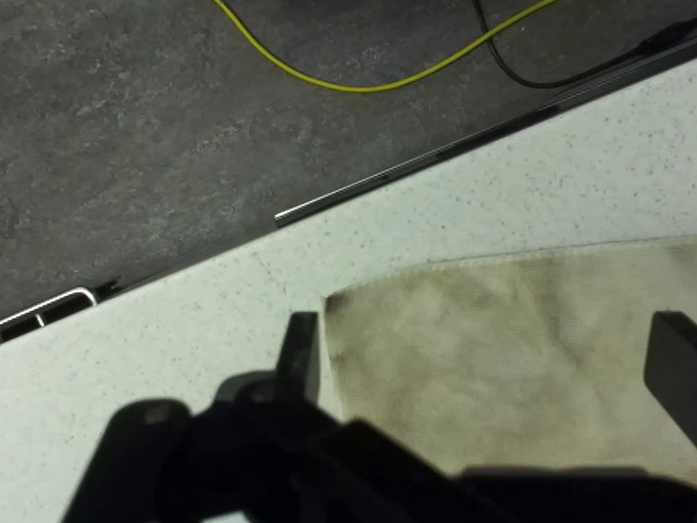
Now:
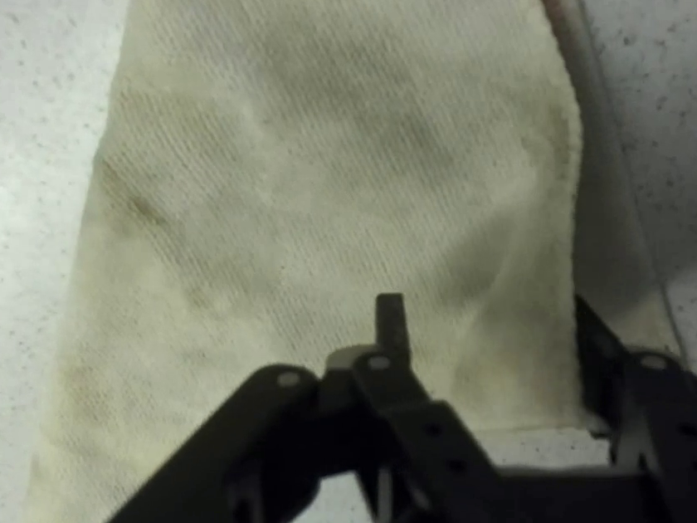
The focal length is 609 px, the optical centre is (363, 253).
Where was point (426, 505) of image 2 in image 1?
on the gripper
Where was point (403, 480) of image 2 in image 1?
on the gripper
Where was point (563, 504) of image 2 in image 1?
on the gripper
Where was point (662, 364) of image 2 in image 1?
on the gripper
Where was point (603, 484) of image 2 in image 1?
on the gripper
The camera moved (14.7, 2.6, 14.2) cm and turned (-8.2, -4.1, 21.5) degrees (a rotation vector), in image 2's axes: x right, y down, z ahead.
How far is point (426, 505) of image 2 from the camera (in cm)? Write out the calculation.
In image 1: it moves with the camera, so can't triangulate
Estimated depth ≈ 8.2 cm
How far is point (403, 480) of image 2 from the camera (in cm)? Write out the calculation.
In image 1: it moves with the camera, so can't triangulate
Estimated depth ≈ 9.1 cm
